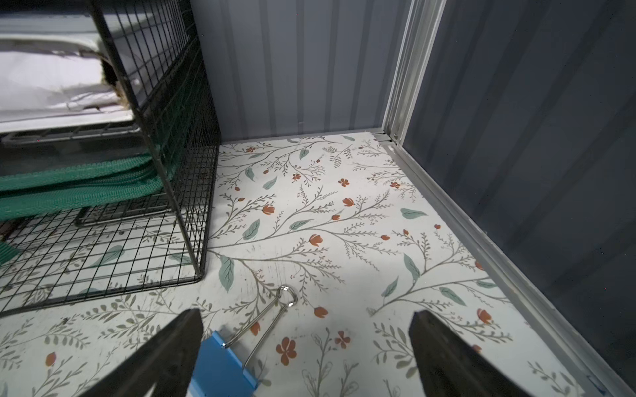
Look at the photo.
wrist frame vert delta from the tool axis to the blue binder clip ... down by 83 millimeters
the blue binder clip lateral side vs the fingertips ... left
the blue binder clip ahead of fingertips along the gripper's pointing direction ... 20 millimeters
